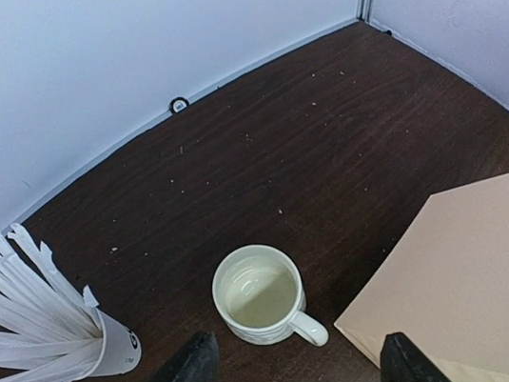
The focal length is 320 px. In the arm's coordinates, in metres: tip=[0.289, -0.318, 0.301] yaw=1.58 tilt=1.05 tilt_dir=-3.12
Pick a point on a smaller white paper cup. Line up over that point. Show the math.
Smaller white paper cup: at (112, 351)
Spot straight below the gripper: (301, 375)
Gap right in the image ≈ -0.190 m
Gap up in the image ≈ -0.001 m
Image right, in the arm's axes = (cos(yaw), sin(yaw)) = (cos(1.58), sin(1.58)) = (-0.009, 1.000)
Image up, in the arm's axes = (-sin(yaw), cos(yaw)) = (-1.000, -0.009)
Move = gap right × image right + gap up × image up = -0.190 × (-0.009, 1.000) + (-0.001) × (-1.000, -0.009) = (0.003, -0.190) m
Goal = tip + move = (0.289, -0.318) + (0.003, -0.190) = (0.292, -0.508) m
Length of the move = √(0.003² + (-0.190)²) = 0.190 m
Lined up to begin with (within 0.02 m)? 0.190 ≥ 0.02, so no
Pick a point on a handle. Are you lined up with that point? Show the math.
Handle: at (310, 329)
Spot straight below the gripper: (301, 375)
Gap right in the image ≈ 0.008 m
Gap up in the image ≈ 0.044 m
Image right, in the arm's axes = (cos(yaw), sin(yaw)) = (cos(1.58), sin(1.58)) = (-0.009, 1.000)
Image up, in the arm's axes = (-sin(yaw), cos(yaw)) = (-1.000, -0.009)
Move = gap right × image right + gap up × image up = 0.008 × (-0.009, 1.000) + 0.044 × (-1.000, -0.009) = (-0.044, 0.008) m
Goal = tip + move = (0.289, -0.318) + (-0.044, 0.008) = (0.245, -0.310) m
Length of the move = √((-0.044)² + 0.008²) = 0.045 m
Lined up (within 0.02 m)? 0.045 ≥ 0.02, so no
